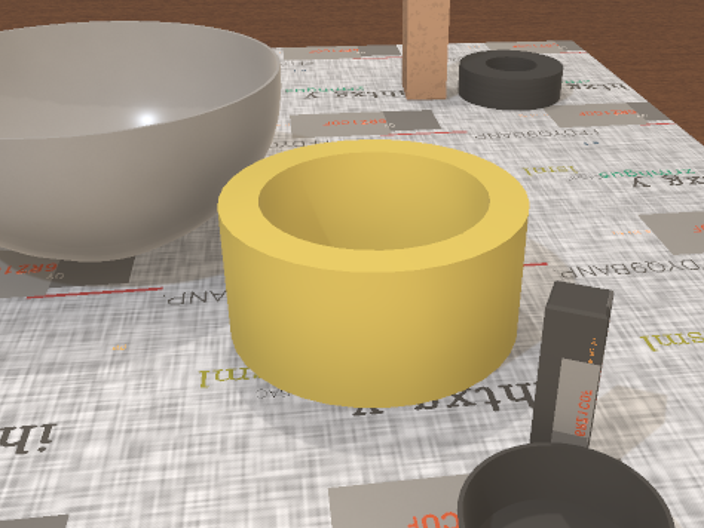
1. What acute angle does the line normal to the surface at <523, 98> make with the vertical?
about 90°
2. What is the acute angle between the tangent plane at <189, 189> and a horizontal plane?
about 72°
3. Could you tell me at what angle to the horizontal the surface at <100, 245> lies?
about 46°
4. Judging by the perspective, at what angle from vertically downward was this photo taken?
about 60°
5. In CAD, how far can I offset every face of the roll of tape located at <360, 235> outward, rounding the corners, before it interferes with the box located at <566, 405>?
about 3 centimetres
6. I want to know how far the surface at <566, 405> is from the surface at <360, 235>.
about 13 centimetres
